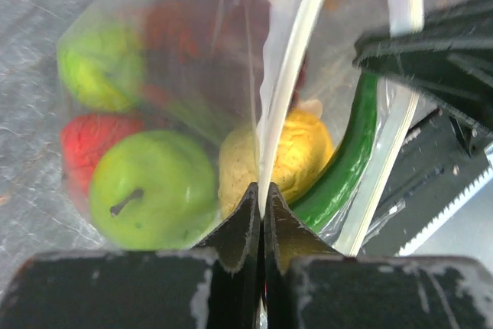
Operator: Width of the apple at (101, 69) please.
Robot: 0.071 m
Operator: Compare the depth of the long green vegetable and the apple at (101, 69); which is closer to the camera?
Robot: The long green vegetable
